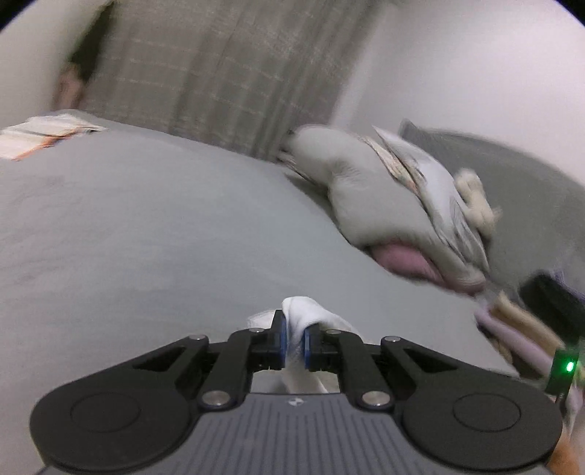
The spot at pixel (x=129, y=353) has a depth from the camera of 23.3 cm.
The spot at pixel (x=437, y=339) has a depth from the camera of 47.4 cm.
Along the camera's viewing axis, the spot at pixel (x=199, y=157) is 102.9 cm out.
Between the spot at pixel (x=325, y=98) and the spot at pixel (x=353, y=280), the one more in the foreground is the spot at pixel (x=353, y=280).
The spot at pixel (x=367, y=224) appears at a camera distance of 76.3 cm.
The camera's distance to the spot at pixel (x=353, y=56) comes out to 208.8 cm.
